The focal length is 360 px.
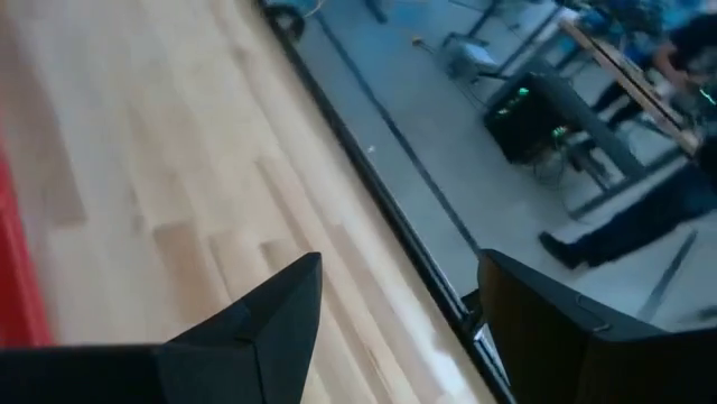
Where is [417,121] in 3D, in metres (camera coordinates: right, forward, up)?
(0.339, 2.405, 0.530)

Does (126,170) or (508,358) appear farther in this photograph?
(126,170)

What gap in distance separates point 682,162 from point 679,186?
0.35m

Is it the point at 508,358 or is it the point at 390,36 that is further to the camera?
the point at 390,36

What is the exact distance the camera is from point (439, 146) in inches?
92.79

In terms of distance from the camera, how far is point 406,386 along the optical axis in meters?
0.38

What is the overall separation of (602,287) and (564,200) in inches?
28.54

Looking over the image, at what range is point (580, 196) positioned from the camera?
2.80 meters

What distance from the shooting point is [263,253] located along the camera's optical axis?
386mm

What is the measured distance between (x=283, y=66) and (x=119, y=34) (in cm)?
22.2

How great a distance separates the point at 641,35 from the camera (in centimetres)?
273.3

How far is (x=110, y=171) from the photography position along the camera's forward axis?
1.160 feet

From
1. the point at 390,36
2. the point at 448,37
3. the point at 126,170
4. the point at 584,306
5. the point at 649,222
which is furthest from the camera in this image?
the point at 448,37

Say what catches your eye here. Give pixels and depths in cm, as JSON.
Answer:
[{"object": "people", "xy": [627, 225], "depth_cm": 216.9}]

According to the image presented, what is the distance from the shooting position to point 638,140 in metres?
2.56

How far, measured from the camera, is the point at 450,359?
42.7 cm

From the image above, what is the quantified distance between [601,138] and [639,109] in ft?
1.84

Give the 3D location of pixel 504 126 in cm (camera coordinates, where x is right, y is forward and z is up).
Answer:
(105.4, 275.7, 57.6)
